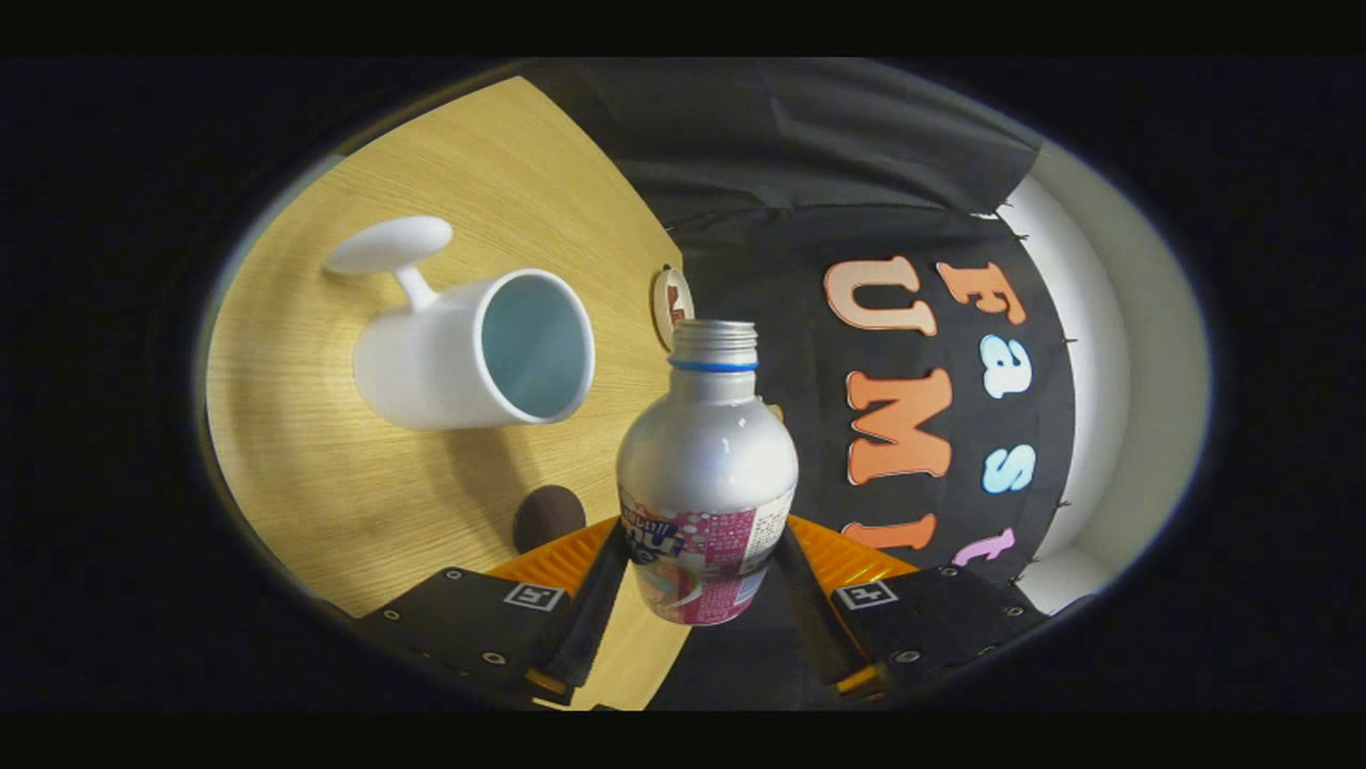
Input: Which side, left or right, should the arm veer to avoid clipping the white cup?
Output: Right
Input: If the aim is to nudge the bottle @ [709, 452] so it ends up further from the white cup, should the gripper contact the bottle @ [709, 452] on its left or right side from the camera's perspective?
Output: Left
